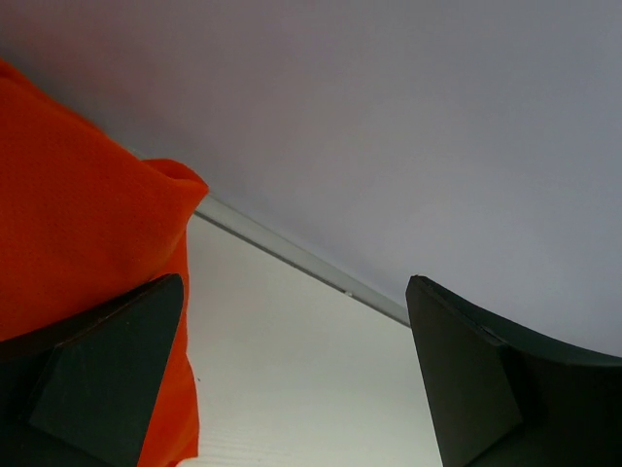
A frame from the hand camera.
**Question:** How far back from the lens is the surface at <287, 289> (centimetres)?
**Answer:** Approximately 37.0 centimeters.

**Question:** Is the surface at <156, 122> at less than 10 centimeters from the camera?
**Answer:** Nope

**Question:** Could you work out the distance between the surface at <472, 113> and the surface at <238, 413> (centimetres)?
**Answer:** My estimate is 27.5 centimeters.

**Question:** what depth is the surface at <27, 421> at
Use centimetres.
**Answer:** 6.8 centimeters from the camera.

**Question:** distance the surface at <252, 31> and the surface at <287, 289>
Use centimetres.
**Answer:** Roughly 22.9 centimeters in a straight line.

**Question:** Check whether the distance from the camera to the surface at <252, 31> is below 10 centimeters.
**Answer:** Nope

